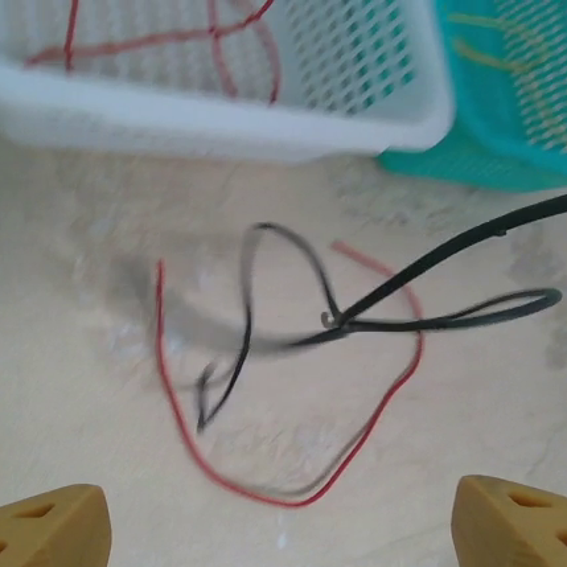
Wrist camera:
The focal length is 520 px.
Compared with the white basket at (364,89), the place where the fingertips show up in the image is lower.
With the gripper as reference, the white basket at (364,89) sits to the right.
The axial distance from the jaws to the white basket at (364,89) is 285 millimeters.
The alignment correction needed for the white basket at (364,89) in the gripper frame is 55 millimeters right and 57 millimeters up.
